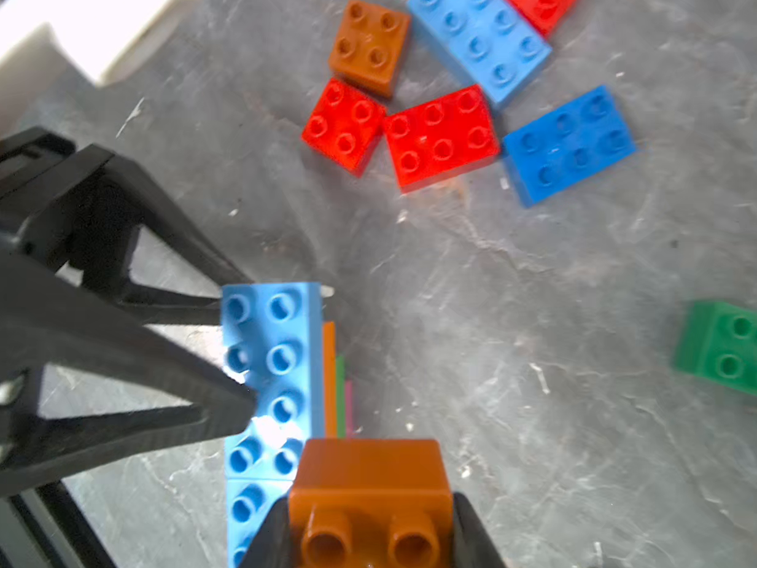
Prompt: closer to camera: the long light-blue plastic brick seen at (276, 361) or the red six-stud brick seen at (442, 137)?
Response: the long light-blue plastic brick

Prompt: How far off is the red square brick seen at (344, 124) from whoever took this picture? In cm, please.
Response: 19.9 centimeters

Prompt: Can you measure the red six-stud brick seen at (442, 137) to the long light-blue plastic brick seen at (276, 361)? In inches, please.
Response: 4.8 inches

